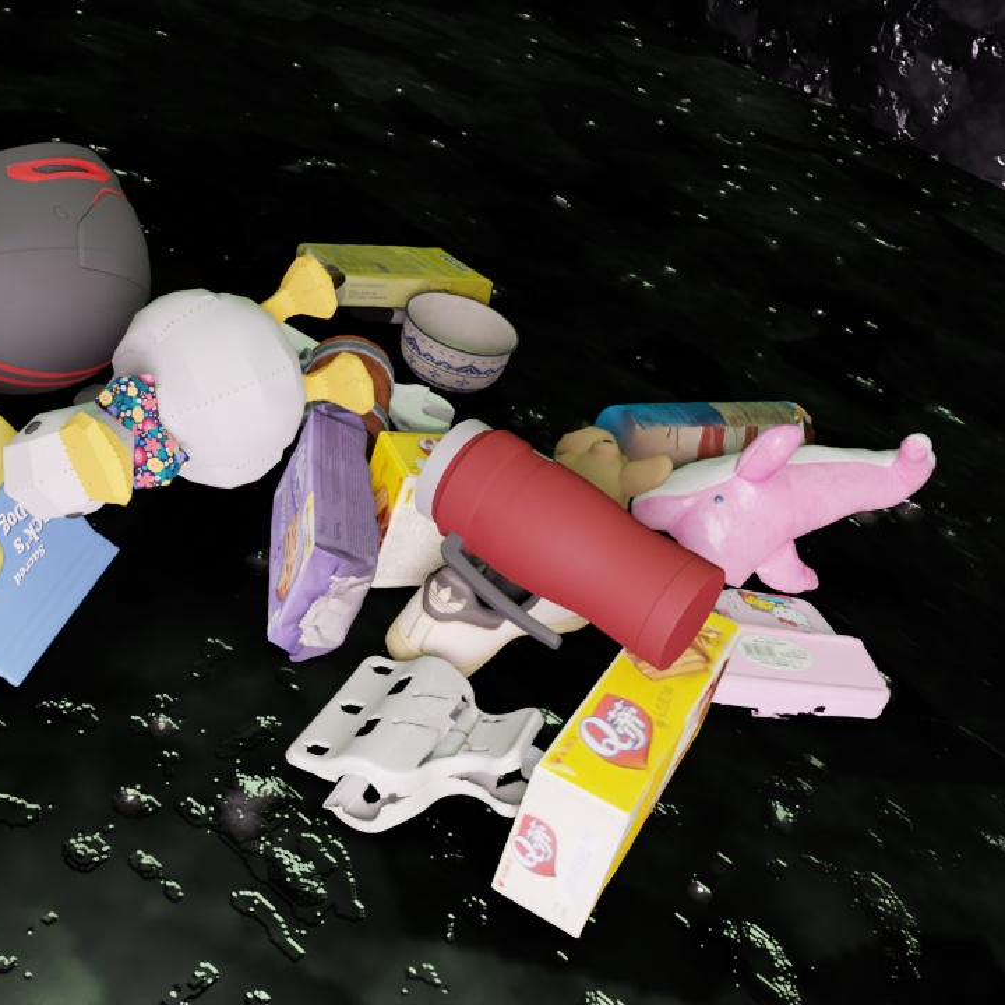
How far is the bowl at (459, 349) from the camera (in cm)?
125.5
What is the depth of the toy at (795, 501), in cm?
111.6
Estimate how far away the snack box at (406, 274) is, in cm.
133.6
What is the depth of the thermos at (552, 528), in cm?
83.7
